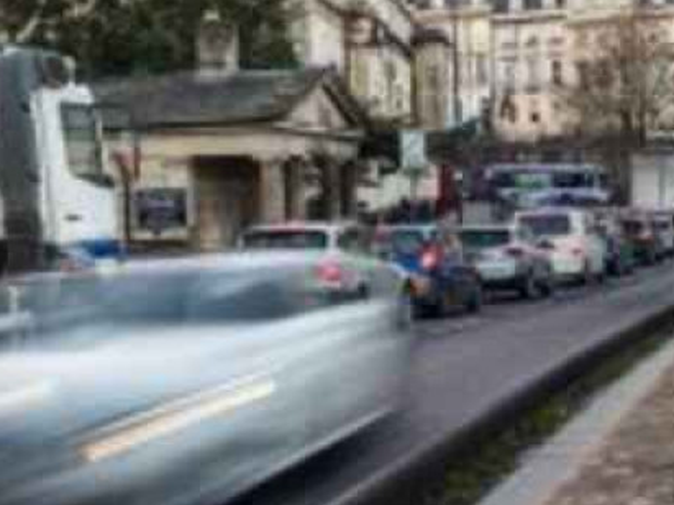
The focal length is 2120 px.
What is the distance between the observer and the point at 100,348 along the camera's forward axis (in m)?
13.2

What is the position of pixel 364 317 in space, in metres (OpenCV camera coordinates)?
(0.21, 0.50, 16.32)

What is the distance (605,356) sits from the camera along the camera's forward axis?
998 inches

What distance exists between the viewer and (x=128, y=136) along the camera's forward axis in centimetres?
3431

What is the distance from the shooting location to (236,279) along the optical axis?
14.4 meters

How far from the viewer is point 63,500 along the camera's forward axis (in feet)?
39.8

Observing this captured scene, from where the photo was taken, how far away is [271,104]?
4842 centimetres

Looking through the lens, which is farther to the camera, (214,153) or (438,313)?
(214,153)

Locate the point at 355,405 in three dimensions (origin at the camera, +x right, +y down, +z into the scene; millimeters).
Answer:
(135, 1158, 16029)

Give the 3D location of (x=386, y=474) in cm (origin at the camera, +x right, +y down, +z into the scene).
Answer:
(33, 151, 1440)

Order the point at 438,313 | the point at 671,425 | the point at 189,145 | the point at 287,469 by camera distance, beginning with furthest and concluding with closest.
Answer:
the point at 189,145 → the point at 438,313 → the point at 287,469 → the point at 671,425

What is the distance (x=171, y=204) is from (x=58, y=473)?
37.3 metres

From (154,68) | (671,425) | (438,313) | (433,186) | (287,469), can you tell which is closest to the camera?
(671,425)

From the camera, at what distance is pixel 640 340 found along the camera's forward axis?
28.3 m

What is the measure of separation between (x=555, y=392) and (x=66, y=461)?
10142mm

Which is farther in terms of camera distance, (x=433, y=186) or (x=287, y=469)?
(x=433, y=186)

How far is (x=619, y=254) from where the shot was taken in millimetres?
57958

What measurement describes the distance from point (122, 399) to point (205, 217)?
36.9 m

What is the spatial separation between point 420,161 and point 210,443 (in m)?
43.8

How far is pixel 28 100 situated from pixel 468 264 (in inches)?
801

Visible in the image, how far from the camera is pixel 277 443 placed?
46.0 feet

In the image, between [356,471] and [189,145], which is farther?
[189,145]

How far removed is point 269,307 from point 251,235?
20743mm
